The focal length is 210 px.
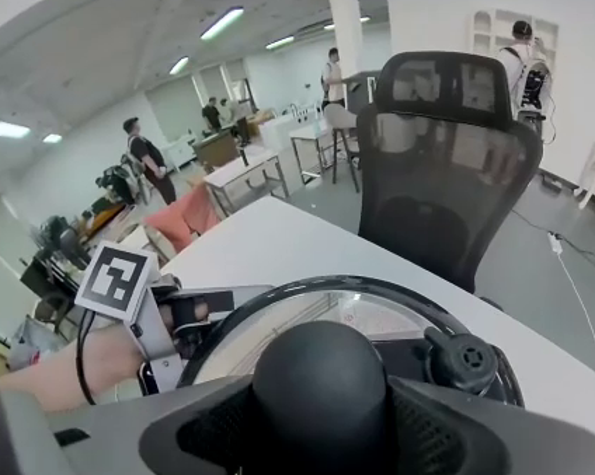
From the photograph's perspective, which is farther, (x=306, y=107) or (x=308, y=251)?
(x=306, y=107)

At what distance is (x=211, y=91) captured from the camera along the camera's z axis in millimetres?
5223

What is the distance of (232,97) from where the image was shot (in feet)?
18.26

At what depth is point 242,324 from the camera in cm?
16.0

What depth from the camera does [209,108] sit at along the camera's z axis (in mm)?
5135

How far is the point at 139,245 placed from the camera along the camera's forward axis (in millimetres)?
1629

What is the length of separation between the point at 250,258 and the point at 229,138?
4.61 m

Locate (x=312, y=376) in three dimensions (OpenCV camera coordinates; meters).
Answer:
(0.005, 0.060, 0.080)

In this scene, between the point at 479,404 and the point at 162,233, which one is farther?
the point at 162,233

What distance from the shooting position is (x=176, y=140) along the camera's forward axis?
5119 millimetres

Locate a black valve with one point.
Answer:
(470, 363)

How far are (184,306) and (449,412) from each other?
0.647ft

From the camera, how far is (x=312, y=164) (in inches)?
119.28

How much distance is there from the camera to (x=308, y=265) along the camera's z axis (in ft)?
1.67

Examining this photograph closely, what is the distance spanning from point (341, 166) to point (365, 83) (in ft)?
3.39

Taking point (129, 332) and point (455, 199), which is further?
point (455, 199)

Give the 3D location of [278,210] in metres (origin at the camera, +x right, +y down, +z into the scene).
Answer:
(-0.064, -0.091, 0.727)

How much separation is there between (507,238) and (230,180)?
7.928 ft
